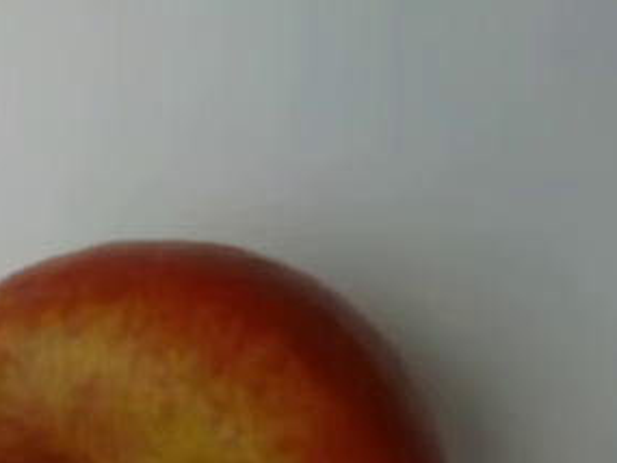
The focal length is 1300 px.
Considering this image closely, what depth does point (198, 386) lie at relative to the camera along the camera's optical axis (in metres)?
0.146

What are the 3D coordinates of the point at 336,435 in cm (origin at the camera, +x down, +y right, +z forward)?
(2.3, 0.3, 14.7)

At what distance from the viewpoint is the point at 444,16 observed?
0.214 metres

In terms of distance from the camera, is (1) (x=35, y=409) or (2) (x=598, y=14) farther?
(2) (x=598, y=14)

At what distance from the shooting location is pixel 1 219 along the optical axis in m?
0.217

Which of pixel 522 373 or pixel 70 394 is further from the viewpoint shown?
pixel 522 373

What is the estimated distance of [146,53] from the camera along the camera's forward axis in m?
0.218

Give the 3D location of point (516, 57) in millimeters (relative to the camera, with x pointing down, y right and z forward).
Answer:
(-28, 34, 213)

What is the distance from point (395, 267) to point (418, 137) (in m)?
0.022

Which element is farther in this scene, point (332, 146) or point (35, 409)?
point (332, 146)

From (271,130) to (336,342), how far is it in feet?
0.225

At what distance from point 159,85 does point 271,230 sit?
0.031 metres

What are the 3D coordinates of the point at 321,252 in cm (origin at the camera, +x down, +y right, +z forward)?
(0.3, 0.2, 21.3)

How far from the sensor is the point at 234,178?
215mm

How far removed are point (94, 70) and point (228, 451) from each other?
3.65 inches

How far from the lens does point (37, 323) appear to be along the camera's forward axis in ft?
0.488

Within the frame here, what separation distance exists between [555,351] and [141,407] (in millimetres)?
85

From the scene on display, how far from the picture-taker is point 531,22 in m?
0.213

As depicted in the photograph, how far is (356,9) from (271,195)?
3.4 centimetres

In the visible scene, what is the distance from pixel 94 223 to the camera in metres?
0.216

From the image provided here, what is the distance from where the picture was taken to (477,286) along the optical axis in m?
0.210
